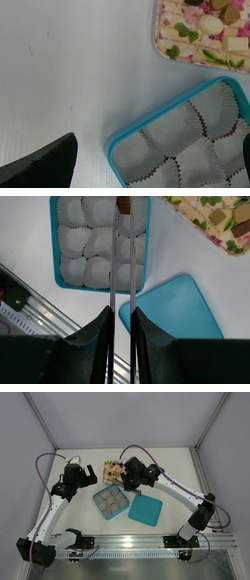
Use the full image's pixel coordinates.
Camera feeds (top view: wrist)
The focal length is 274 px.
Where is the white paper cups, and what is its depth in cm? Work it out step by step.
Position in the image: (171, 138)
Opposite edges: (155, 145), (198, 115)
Size in pixels = sqrt((198 - 155)^2 + (145 - 115)^2) = 52 px
Actual size ≈ 6.8 cm
Distance = focal length * actual size / size in pixels = 274 * 6.8 / 52 = 35.8 cm
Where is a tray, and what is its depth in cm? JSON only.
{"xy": [171, 51], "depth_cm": 36.8}
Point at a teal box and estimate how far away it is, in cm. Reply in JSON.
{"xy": [112, 147], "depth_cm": 30.1}
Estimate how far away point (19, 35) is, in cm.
31.5
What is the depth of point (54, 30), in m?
0.33
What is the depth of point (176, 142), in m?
0.36
